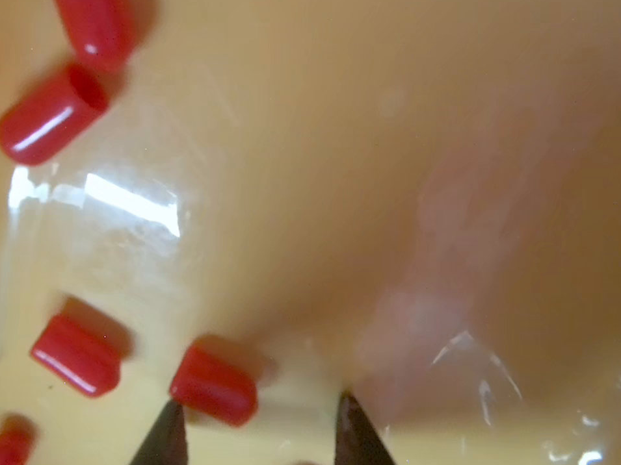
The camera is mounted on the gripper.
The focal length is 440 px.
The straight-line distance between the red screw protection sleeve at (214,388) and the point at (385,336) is 0.036 meters.
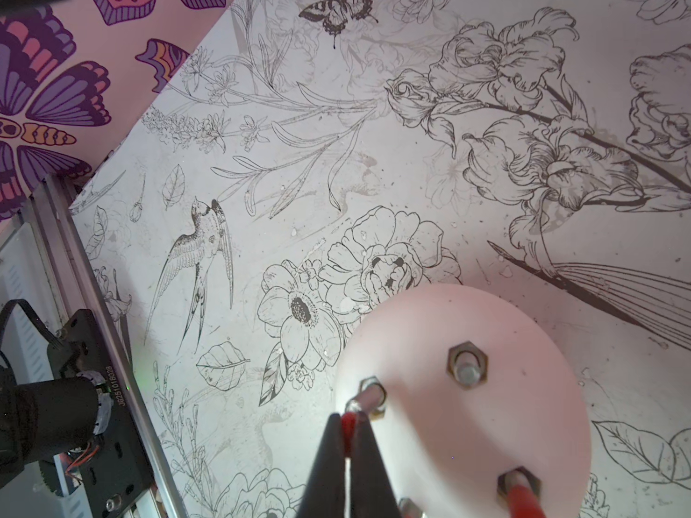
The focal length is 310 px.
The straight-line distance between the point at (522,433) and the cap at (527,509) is 0.021 meters.
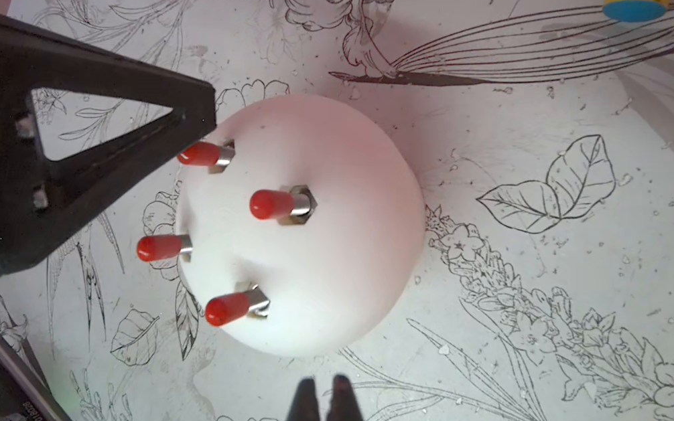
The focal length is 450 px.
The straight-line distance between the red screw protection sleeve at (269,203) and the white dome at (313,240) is 0.029 meters.
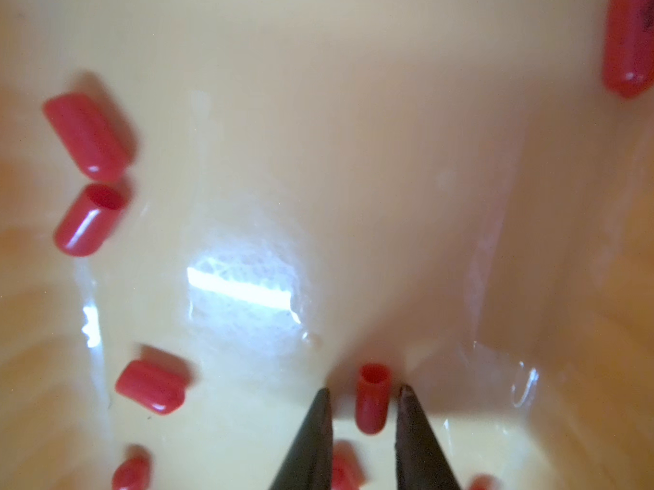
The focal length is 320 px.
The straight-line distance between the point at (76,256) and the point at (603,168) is 0.129 meters.
